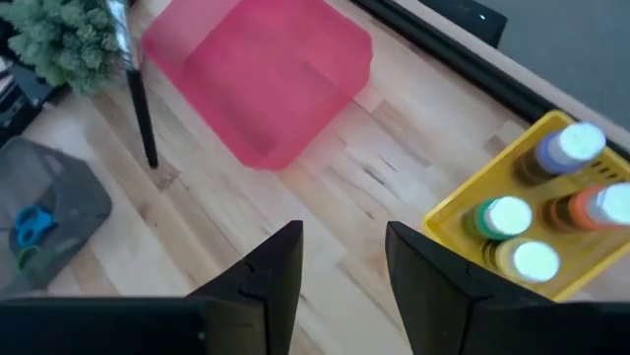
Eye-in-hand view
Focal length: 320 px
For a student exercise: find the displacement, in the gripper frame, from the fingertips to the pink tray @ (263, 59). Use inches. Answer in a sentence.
Head 3 inches to the left, 2 inches up and 14 inches forward.

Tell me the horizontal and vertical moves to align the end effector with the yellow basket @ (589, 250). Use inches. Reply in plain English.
9 inches to the right and 4 inches down in the end effector's frame.

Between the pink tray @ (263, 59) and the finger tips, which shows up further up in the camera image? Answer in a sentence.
In the camera image, the pink tray @ (263, 59) appears further up.

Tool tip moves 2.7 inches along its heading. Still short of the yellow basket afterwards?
yes

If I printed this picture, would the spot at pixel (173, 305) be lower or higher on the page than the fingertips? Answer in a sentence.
The spot at pixel (173, 305) is lower in the picture.

